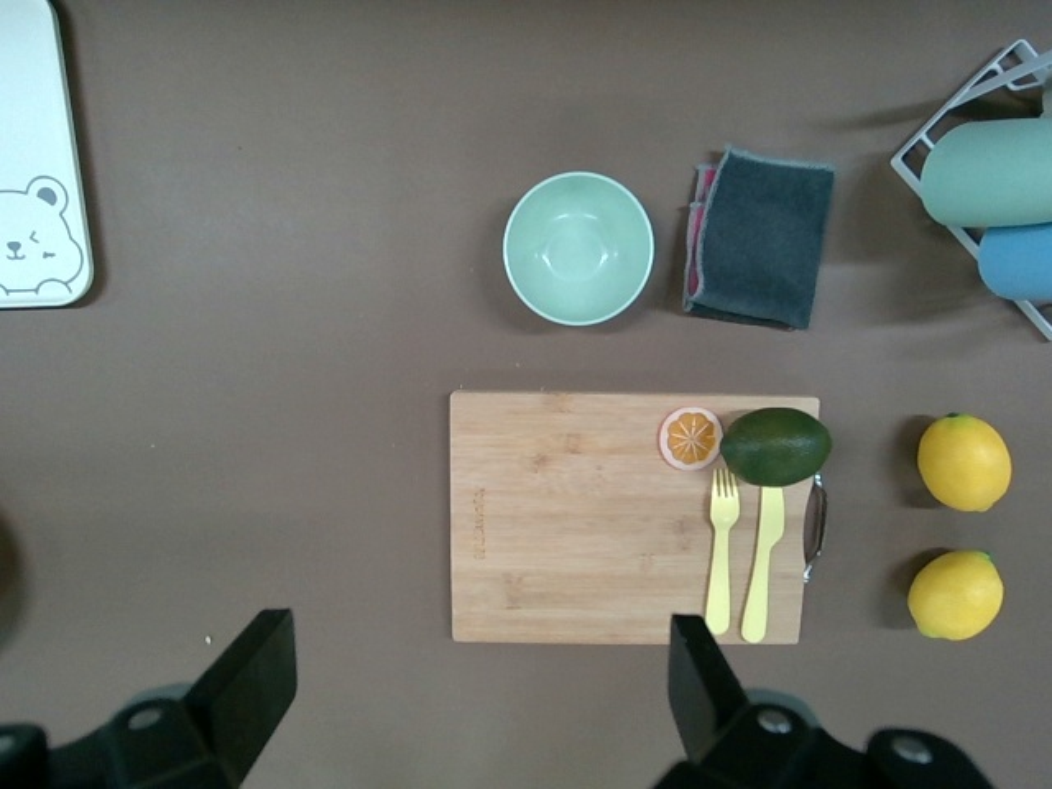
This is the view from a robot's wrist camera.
> Width across the green bowl, please. Roughly is fine.
approx. 5 in
> Camera-to-cutting board located at <582, 538> range? Roughly is fine.
approx. 23 in
> Guess how far the green bowl is from the lens. Roughly is fine.
approx. 21 in
